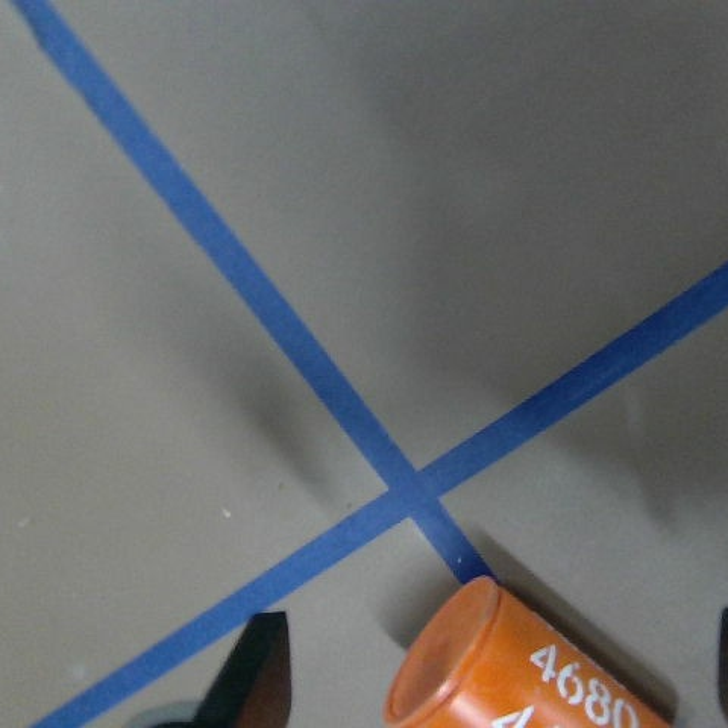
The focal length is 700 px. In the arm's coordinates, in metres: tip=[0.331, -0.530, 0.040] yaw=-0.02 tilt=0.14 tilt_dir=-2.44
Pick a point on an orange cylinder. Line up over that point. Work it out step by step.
Orange cylinder: at (517, 674)
Where the gripper would land: (511, 541)
Offset right in the image ≈ 0.002 m
Offset up in the image ≈ -0.018 m
Image right, in the arm's axes = (cos(yaw), sin(yaw)) = (cos(-0.02), sin(-0.02)) = (1.000, -0.020)
Image up, in the arm's axes = (-sin(yaw), cos(yaw)) = (0.020, 1.000)
Move = offset right * image right + offset up * image up = 0.002 * (1.000, -0.020) + (-0.018) * (0.020, 1.000) = (0.002, -0.018) m
Goal = tip + move = (0.331, -0.530) + (0.002, -0.018) = (0.333, -0.548) m
Length of the move = sqrt(0.002^2 + (-0.018)^2) = 0.018 m
Lined up to begin with (within 0.02 m)? 0.018 < 0.02, so yes
